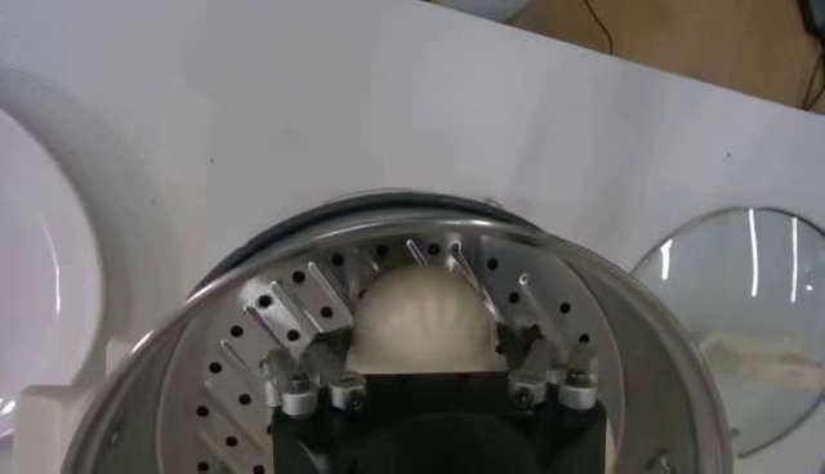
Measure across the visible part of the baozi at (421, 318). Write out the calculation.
Actual size ≈ 7.9 cm
Endpoints: (354, 320), (492, 317)
Size in the image = sqrt((492 - 354)^2 + (320 - 317)^2) = 138 px
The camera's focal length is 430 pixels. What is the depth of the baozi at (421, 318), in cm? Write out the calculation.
Depth = focal length * actual size / size in the image = 430 * 7.9 / 138 = 24.6 cm
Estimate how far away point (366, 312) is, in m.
0.243
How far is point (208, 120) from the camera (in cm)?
34.4
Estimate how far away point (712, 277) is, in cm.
42.3
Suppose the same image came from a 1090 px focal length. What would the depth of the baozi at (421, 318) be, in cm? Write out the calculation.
Depth = focal length * actual size / size in the image = 1090 * 7.9 / 138 = 62.4 cm
